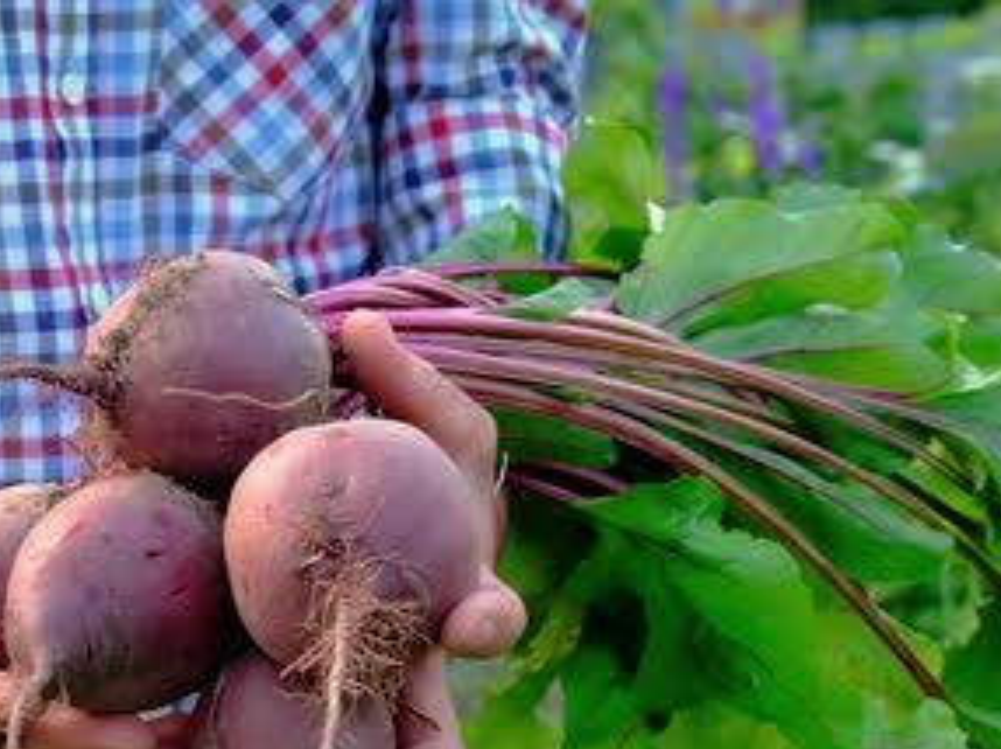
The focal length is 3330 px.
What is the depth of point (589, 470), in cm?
120.7
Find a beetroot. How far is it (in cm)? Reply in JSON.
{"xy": [173, 372], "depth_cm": 108.3}
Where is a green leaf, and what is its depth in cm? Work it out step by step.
Pixel: (761, 264)
Opposite edges: (621, 285), (901, 239)
Size in the image = √((901 − 621)² + (285 − 239)²) = 284 px
Actual size ≈ 10.8 cm
Distance from the camera = focal length × actual size / size in the image = 3330 × 10.8 / 284 = 126.6 cm
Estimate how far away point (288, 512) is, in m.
1.046
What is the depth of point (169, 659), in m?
1.076
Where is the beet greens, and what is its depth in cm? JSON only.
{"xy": [813, 586], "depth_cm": 129.4}
